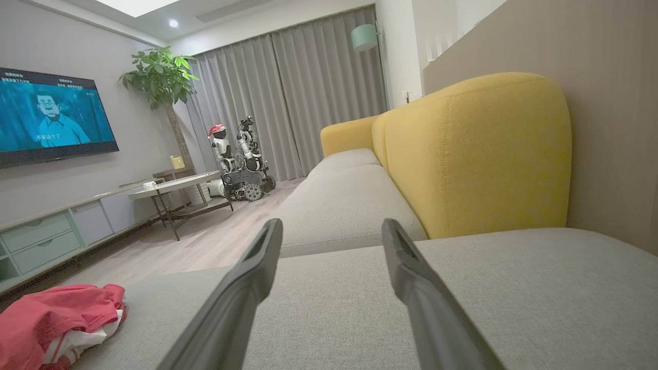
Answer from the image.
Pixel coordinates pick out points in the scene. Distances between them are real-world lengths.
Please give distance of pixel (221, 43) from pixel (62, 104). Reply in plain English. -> The real-world distance between pixel (221, 43) and pixel (62, 104) is approximately 2.147 metres.
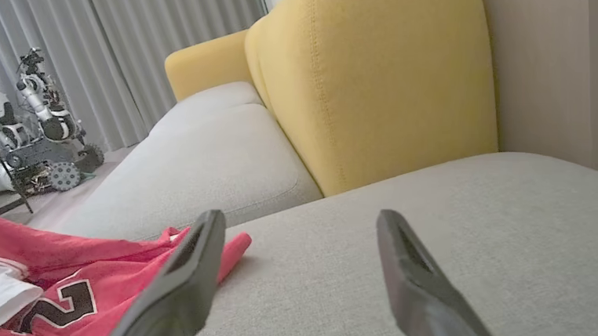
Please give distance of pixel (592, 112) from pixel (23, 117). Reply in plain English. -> The real-world distance between pixel (592, 112) and pixel (23, 117) is approximately 4.073 metres.
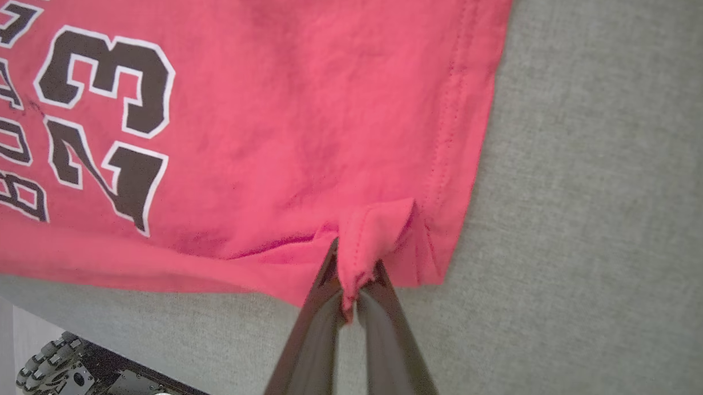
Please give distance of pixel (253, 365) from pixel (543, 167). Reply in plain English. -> The real-world distance between pixel (253, 365) and pixel (543, 167) is approximately 0.165 metres.
